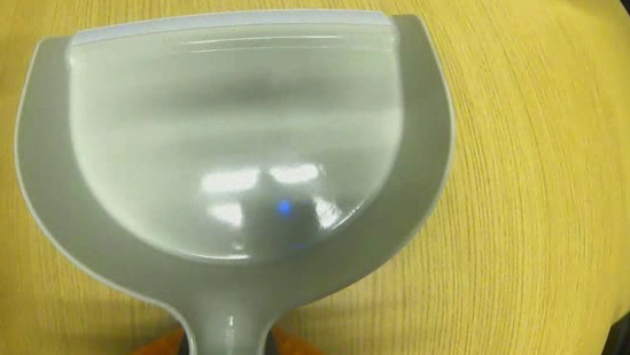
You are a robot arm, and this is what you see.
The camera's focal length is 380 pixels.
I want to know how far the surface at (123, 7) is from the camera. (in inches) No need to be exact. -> 7 inches
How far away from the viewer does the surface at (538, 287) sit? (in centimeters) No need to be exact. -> 19 centimeters
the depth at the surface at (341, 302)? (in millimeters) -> 171 millimeters
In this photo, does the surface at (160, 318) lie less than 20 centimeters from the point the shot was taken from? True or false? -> true
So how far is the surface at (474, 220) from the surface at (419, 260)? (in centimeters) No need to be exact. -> 4 centimeters
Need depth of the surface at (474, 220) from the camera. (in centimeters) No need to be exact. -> 19 centimeters
